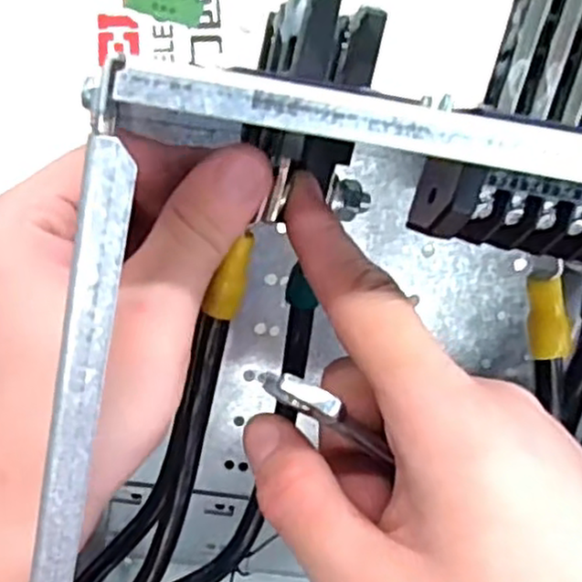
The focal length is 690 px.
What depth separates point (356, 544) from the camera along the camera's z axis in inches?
7.56

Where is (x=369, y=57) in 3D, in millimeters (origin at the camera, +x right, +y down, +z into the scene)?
(21, -71, 229)

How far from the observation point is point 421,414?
0.19m

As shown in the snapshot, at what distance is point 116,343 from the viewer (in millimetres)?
181

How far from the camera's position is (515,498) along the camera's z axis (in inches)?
7.30

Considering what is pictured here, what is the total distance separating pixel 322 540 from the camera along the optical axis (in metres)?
0.19

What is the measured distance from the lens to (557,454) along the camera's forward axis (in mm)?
197

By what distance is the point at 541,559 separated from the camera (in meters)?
0.18

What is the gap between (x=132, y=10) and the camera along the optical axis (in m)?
0.40

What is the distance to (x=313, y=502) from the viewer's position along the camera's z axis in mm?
200

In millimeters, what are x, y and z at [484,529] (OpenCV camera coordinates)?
(45, 60, 182)

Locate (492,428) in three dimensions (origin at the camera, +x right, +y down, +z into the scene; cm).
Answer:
(4.9, 3.6, 19.0)

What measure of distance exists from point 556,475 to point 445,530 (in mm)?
33
